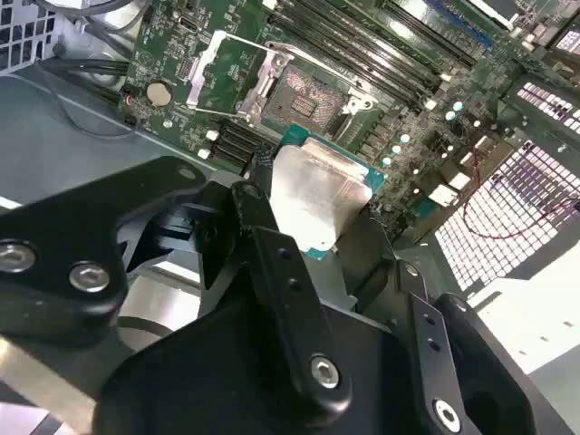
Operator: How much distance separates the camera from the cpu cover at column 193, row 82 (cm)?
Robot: 29.2 cm
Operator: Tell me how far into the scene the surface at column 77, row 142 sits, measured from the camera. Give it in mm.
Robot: 274 mm
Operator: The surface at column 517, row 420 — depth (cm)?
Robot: 8.0 cm
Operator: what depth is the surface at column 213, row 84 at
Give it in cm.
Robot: 30.3 cm
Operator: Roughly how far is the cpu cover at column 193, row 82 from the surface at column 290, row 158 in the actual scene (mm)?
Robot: 193 mm
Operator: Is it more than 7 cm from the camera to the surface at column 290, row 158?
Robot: yes
